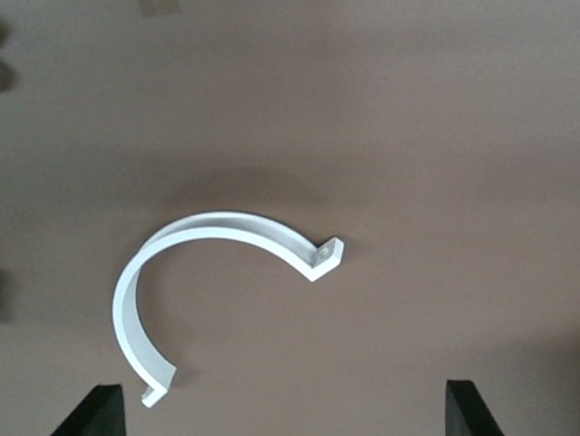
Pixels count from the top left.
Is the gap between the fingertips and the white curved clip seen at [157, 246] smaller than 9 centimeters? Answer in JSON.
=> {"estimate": false}
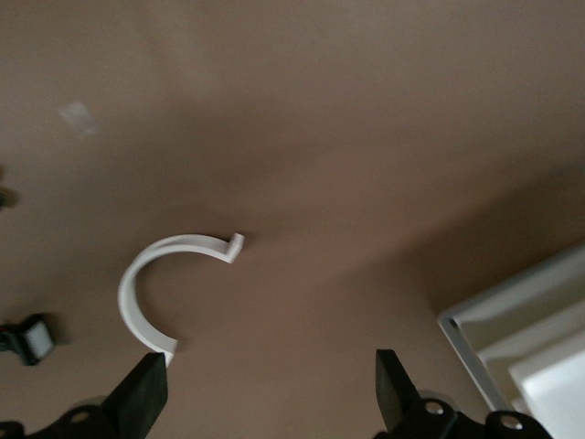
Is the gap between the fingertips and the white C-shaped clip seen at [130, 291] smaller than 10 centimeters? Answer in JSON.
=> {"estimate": false}
